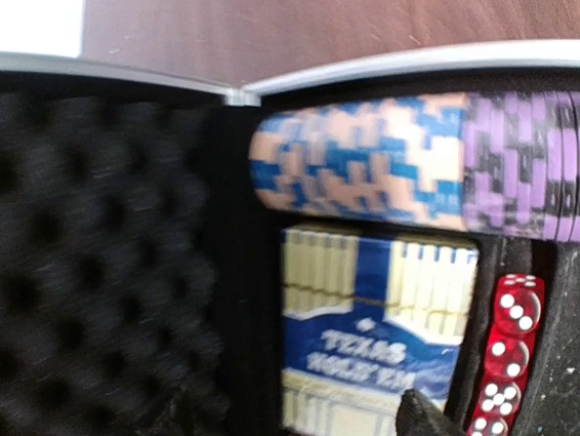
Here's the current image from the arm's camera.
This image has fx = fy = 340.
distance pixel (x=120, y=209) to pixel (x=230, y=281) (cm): 5
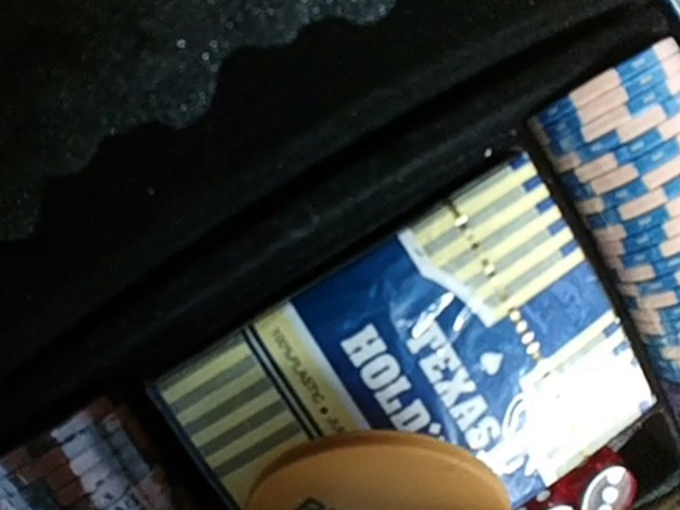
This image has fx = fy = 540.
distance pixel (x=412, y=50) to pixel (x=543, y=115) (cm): 3
